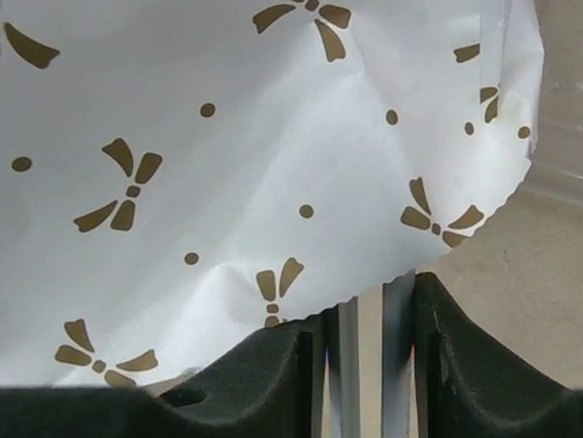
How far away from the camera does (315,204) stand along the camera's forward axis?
0.12 meters

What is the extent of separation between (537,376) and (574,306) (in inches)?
5.14

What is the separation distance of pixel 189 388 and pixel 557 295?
156mm

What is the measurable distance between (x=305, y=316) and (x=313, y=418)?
19mm

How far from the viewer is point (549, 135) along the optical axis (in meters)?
0.18

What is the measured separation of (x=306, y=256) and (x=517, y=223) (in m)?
0.10

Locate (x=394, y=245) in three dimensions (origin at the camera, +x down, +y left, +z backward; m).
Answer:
(0.006, -0.023, -0.126)

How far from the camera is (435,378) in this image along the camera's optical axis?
92 mm

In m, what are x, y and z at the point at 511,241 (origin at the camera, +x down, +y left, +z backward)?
(0.008, -0.076, -0.194)

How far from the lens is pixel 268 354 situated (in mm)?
93

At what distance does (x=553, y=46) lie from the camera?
0.564ft

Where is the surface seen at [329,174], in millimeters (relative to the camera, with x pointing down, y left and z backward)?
(-9, -8, -124)

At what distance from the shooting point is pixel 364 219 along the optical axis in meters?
0.12

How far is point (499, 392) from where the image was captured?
0.07 metres

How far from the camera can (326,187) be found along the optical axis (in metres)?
0.12

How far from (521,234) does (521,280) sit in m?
0.02

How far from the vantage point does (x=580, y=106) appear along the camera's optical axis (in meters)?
0.17
